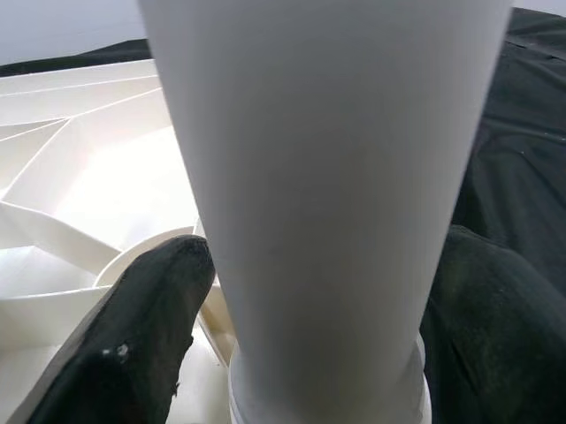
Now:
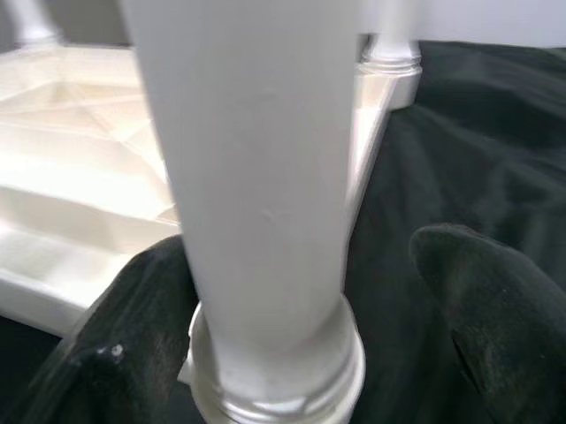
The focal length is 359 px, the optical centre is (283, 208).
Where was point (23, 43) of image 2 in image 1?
out of view
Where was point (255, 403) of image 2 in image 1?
out of view
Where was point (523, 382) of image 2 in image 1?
on the gripper
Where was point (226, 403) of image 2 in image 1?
out of view
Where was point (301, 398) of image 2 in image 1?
out of view
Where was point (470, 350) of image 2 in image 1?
on the gripper
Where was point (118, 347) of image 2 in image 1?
on the gripper
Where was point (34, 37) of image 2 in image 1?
out of view
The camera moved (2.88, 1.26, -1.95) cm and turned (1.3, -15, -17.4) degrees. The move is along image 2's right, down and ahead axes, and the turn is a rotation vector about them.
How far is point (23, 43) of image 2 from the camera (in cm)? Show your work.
Same point in image 1: out of view, so can't triangulate
Depth by eye ≈ 44.5 cm
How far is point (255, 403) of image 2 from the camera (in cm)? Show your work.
Same point in image 1: out of view, so can't triangulate
Depth by eye ≈ 7.5 cm
